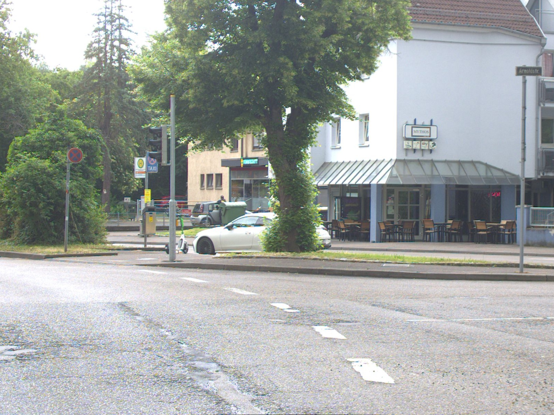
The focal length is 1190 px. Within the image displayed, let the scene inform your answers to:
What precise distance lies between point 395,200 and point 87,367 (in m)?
42.7

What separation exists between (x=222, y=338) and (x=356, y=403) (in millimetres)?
4218

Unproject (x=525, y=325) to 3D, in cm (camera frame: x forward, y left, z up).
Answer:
(1512, -318, -150)

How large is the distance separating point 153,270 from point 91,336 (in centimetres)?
1299

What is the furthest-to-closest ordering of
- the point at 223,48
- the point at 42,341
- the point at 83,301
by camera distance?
the point at 223,48 → the point at 83,301 → the point at 42,341

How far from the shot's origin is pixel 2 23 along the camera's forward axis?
78474 mm

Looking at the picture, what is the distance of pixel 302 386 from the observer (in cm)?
956

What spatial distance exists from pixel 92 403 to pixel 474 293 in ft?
41.0

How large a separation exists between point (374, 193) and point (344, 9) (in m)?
29.1

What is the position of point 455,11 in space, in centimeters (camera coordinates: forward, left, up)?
(4853, -730, 799)

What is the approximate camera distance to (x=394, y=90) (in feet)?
159

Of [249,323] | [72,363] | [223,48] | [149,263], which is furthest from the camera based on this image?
[223,48]

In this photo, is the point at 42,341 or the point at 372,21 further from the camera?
the point at 372,21

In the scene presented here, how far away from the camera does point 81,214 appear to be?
3607 cm

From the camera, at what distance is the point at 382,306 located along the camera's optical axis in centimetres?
1733

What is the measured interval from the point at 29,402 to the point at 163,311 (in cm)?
702

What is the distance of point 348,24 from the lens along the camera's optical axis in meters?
27.4

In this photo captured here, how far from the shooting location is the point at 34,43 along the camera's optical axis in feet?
262

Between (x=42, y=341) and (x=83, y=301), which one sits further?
(x=83, y=301)

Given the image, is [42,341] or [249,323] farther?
[249,323]

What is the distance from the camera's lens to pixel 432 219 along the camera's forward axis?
52.1 m

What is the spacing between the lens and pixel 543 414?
8463mm

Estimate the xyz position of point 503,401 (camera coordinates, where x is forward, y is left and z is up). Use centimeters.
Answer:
(901, -173, -147)
